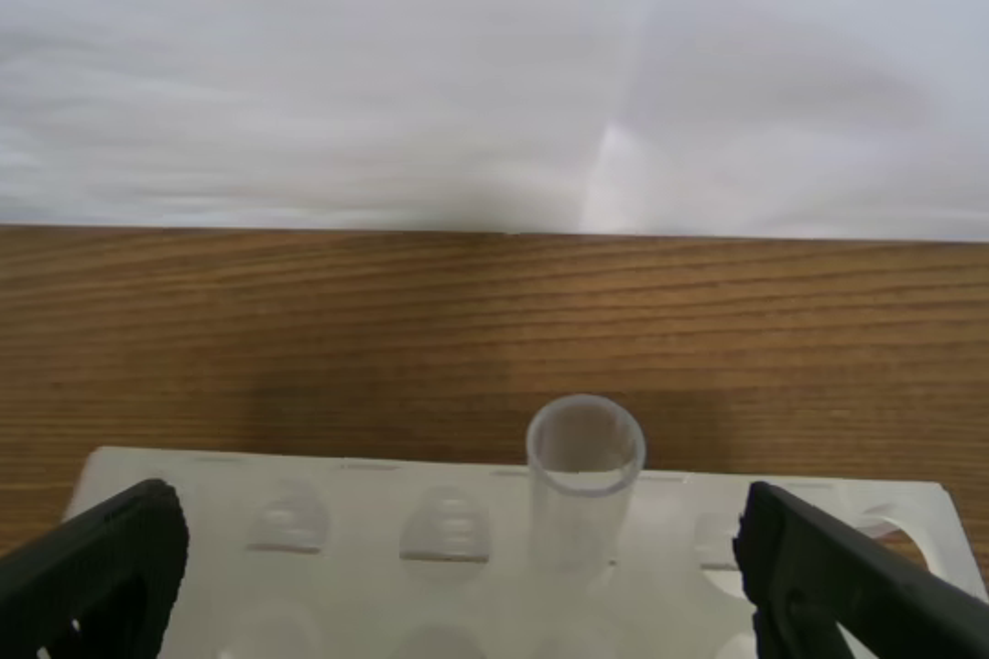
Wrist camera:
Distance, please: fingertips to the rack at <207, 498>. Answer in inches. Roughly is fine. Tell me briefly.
Approximately 2 in.
